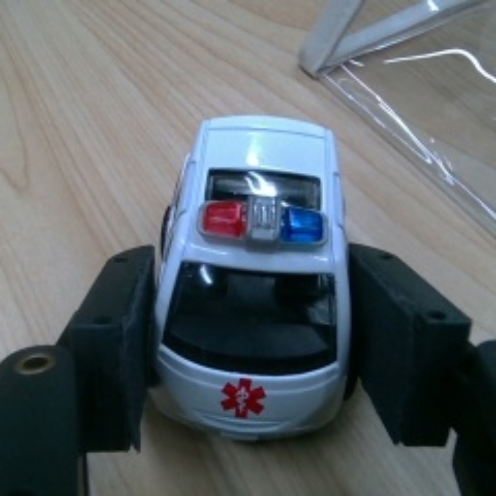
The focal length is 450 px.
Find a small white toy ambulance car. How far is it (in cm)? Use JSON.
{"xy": [251, 337], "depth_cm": 7.6}
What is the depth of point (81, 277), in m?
0.12
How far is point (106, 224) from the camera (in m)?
0.12
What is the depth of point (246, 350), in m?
0.07
